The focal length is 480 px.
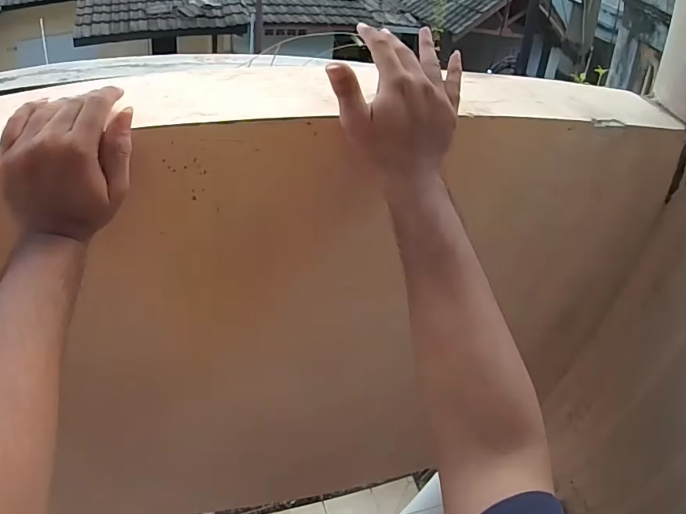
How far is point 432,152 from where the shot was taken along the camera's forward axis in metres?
0.41

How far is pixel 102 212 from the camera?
33.1 cm

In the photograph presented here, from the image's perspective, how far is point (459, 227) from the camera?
0.40 meters

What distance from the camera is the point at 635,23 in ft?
7.90

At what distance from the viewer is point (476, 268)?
0.39 metres

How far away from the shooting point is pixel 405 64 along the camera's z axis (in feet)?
1.35

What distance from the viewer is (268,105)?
0.40 m

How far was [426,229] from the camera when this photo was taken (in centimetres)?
39.3

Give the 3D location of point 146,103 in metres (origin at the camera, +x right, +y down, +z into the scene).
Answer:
(-0.166, -0.135, 0.377)

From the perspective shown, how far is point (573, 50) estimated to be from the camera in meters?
3.49
